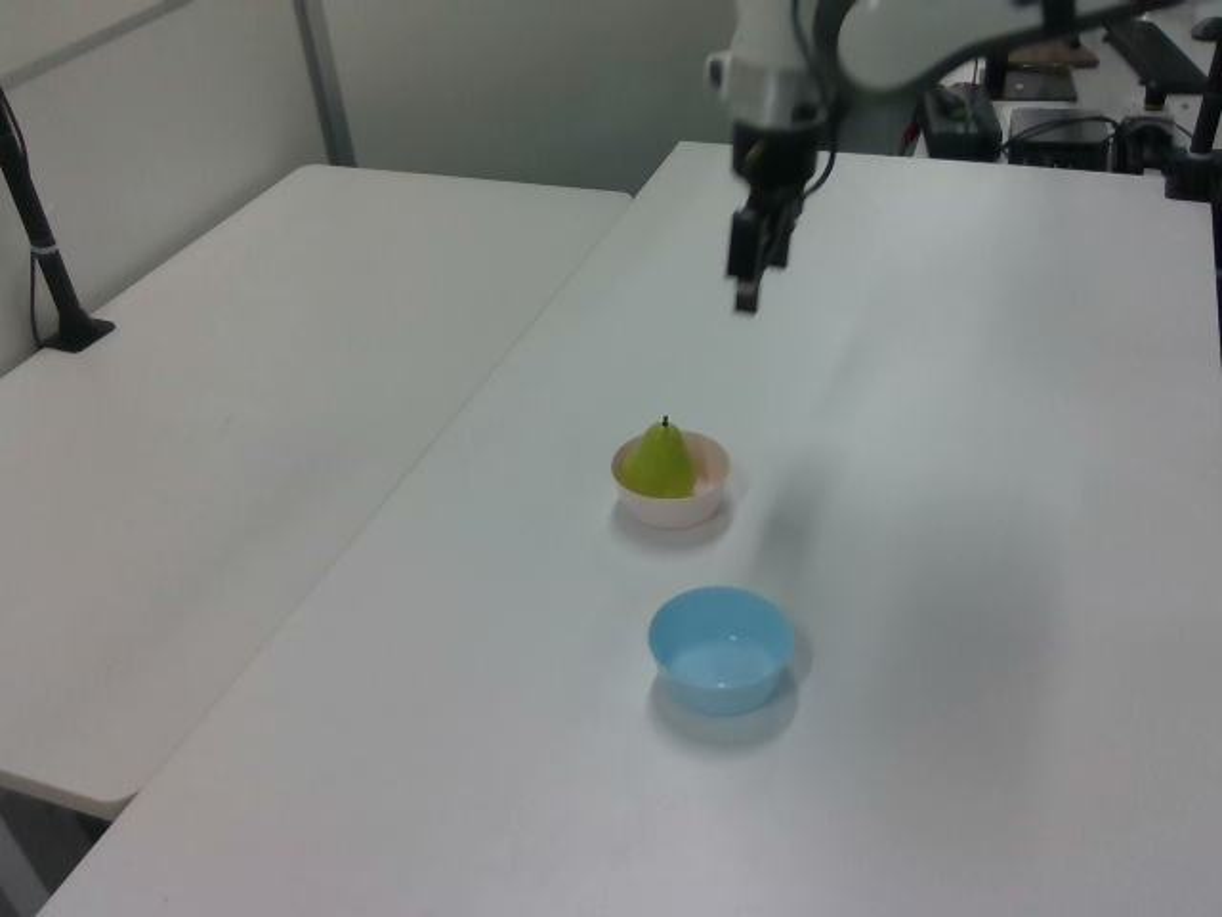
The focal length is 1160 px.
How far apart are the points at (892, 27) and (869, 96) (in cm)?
5.8
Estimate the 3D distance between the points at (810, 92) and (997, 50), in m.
0.17
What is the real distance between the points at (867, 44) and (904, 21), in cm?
2.8
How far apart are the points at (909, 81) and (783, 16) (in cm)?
13.3
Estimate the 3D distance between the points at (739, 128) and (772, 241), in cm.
10.0
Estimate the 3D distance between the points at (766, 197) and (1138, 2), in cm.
32.1
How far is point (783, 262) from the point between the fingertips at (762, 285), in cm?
4.4
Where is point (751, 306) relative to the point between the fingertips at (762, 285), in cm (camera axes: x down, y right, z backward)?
2.6, -1.6, 4.7
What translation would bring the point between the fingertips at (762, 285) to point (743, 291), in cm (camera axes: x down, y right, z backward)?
1.3, -2.4, 5.3
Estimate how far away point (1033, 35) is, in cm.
79.3
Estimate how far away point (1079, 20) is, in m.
0.78
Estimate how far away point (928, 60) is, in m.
0.81
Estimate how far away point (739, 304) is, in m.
1.04
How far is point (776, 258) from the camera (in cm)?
111.6
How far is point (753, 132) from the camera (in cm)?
97.1
